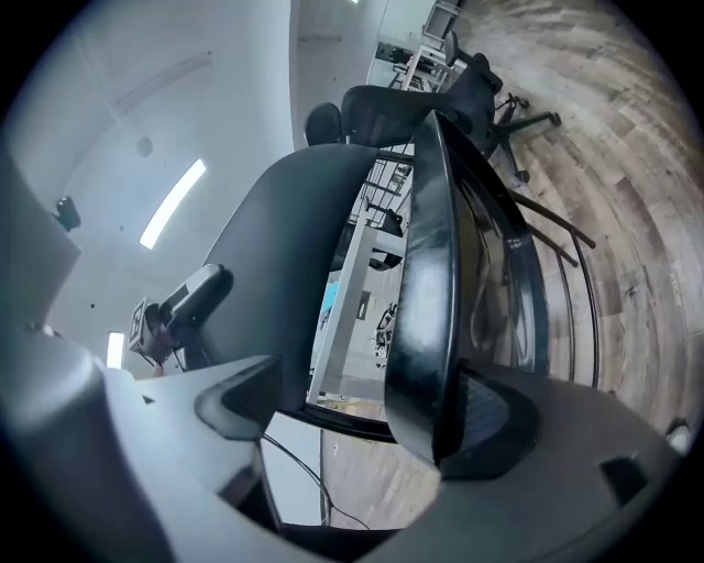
**Question:** Estimate how far from the lens point (x=319, y=390) is. (Unit: feet) Answer in JSON.
**Answer:** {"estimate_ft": 1.2}

**Question:** How far from the camera would you say point (x=363, y=382) is, in feet? Answer in JSON.
**Answer:** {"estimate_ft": 1.4}

**Question:** Of point (x=212, y=173) and point (x=389, y=317), which is a longer way from the camera? Answer in JSON.
**Answer:** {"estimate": "point (x=212, y=173)"}

**Question:** Give the depth of point (x=209, y=201) relative to the camera. (Unit: feet) Answer in JSON.
**Answer:** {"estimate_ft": 8.4}

**Question:** Is it point (x=251, y=181) or point (x=259, y=154) that's farther from the camera? Answer in JSON.
**Answer:** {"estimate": "point (x=251, y=181)"}

